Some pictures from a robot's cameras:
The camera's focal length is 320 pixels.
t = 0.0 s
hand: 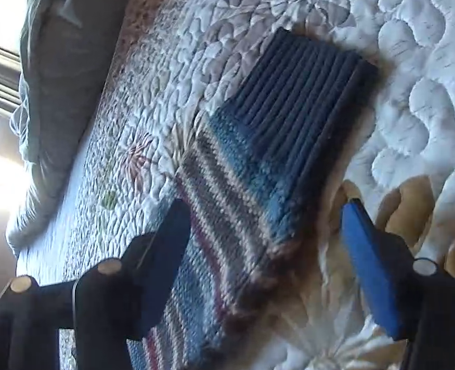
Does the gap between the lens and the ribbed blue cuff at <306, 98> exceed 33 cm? nope
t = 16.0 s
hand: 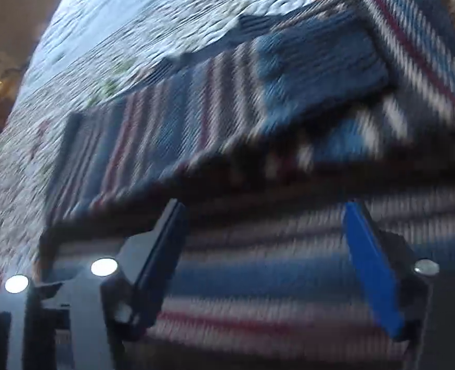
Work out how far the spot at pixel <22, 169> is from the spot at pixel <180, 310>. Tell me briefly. Just about 55.5 cm.
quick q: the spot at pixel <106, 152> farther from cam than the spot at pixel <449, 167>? yep
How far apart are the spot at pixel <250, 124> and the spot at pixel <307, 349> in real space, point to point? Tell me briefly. 15.0 cm
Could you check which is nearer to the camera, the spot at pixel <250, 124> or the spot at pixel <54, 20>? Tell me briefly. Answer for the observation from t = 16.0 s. The nearer one is the spot at pixel <250, 124>.
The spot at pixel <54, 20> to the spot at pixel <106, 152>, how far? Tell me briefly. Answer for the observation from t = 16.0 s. About 108.1 cm, straight-line.
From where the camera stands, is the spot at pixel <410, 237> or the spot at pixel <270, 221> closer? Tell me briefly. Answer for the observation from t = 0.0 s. It's the spot at pixel <410, 237>.
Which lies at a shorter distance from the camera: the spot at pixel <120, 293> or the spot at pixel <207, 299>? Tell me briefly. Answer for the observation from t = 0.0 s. The spot at pixel <120, 293>, I think.
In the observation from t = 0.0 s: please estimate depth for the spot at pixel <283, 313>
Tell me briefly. Depth: 16.9 cm.
